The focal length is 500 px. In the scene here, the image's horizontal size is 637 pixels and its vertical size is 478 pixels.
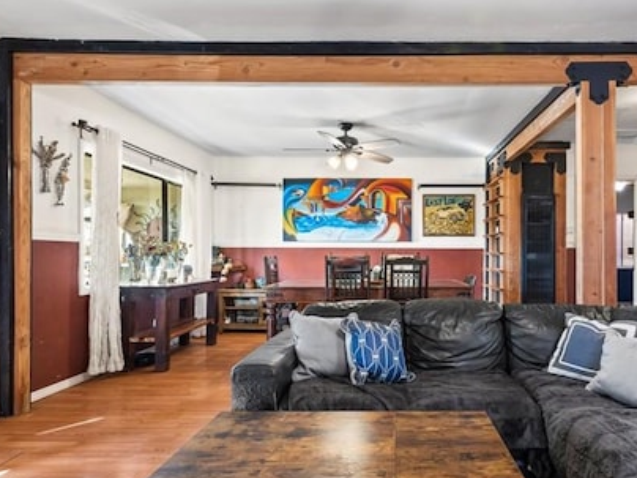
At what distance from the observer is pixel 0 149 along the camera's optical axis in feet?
11.9

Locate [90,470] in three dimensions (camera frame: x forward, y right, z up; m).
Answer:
(2.61, -1.10, -1.14)

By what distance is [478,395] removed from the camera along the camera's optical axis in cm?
227

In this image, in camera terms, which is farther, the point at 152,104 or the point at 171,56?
the point at 152,104

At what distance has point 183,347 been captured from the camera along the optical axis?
230 inches

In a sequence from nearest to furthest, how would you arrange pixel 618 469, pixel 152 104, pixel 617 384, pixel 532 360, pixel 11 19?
pixel 618 469, pixel 617 384, pixel 532 360, pixel 11 19, pixel 152 104

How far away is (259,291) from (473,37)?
14.4 feet

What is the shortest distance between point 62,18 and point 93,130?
4.65 ft

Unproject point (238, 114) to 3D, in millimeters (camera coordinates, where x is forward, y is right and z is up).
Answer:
(5135, -749, 1215)

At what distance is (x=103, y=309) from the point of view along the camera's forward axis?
4567mm

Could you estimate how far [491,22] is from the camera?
3.06 metres

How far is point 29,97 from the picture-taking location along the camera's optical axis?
12.3 ft

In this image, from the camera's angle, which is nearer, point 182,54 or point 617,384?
point 617,384

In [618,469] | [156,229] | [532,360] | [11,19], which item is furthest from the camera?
[156,229]

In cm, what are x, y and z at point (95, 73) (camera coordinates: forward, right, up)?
(367, -147, 111)

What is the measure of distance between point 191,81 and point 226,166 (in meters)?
3.70

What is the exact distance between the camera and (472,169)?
681cm

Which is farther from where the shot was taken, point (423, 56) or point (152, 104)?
point (152, 104)

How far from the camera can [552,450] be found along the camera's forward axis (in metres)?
1.96

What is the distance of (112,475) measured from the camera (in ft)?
8.33

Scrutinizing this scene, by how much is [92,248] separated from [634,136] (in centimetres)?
567

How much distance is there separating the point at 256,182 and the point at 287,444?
18.9 ft

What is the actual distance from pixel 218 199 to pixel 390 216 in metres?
2.40
